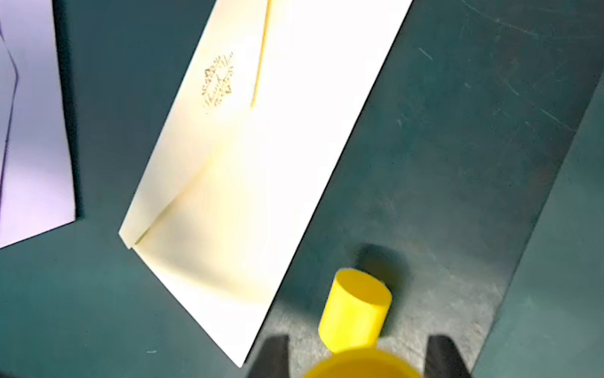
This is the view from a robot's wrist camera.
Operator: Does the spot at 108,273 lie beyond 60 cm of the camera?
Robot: no
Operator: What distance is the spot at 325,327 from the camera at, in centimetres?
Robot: around 23.5 cm
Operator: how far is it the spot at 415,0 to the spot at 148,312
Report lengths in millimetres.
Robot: around 225 mm
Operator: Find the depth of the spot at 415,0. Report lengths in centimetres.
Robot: around 21.8 cm
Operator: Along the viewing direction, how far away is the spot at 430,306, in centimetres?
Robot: around 22.6 cm
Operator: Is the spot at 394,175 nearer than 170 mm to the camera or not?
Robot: no
